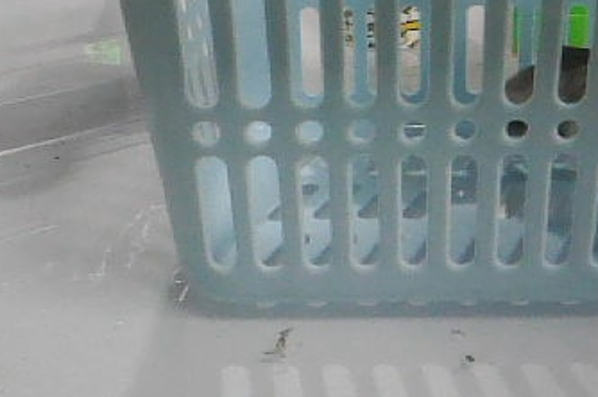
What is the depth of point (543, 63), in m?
0.311
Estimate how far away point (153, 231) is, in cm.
43.1
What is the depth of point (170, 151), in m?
0.334
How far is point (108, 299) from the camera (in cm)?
38.2
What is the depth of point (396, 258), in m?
0.353
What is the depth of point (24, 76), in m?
0.611
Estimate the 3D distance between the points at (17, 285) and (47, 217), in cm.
5.9
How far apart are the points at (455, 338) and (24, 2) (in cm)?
57.2
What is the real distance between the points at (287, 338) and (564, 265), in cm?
11.6
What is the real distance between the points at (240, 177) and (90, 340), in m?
0.098
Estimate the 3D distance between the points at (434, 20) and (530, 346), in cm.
14.1
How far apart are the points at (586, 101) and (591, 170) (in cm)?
3.0
